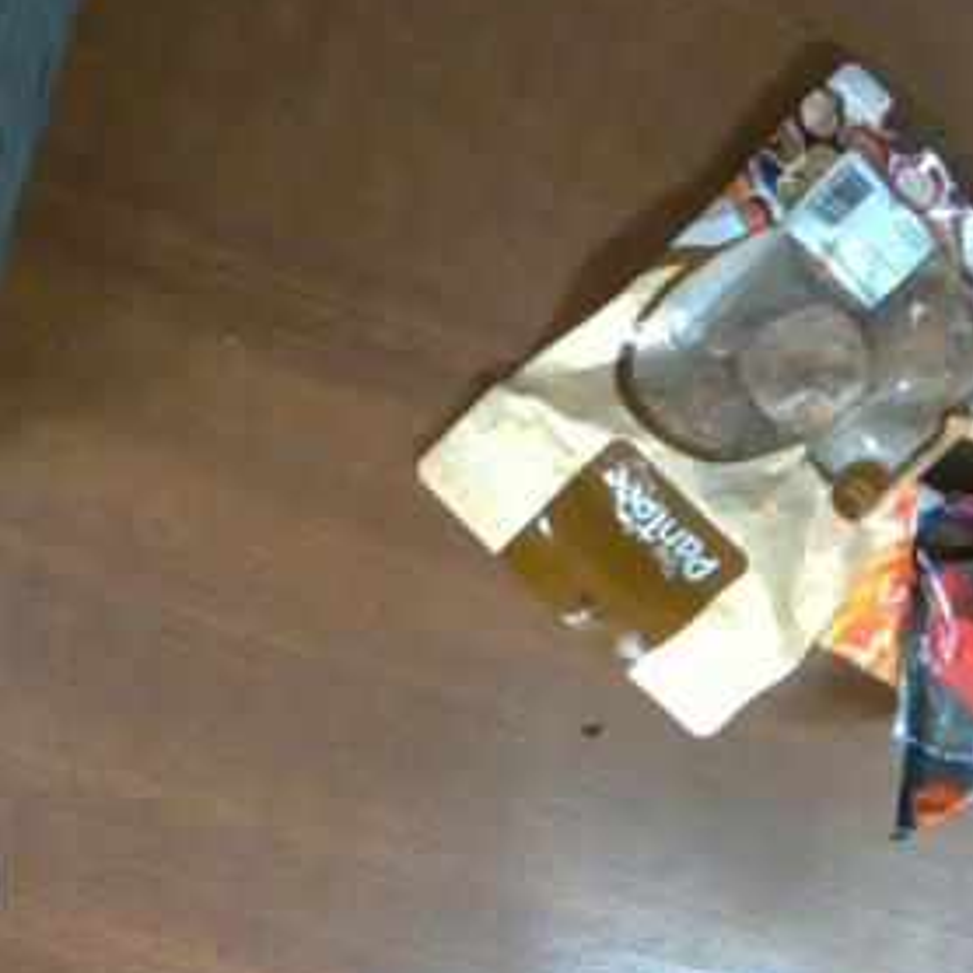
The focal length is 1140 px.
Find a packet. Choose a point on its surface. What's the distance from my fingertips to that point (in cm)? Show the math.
Where the fingertips would meet: at (547, 824), depth ≈ 9.5 cm
Packet: at (673, 467), depth ≈ 41.8 cm
Ahead = object depth − fingertip depth = 41.8 − 9.5 = 32.3 cm
Right of the fingertips ≈ 4.3 cm
Down from the fingertips ≈ -1.7 cm
Distance = √(ahead² + right² + down²) = √(32.3² + 4.3² + (-1.7)²) = 32.6 cm
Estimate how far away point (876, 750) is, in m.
0.481
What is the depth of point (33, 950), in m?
0.417
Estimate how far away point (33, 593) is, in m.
0.406
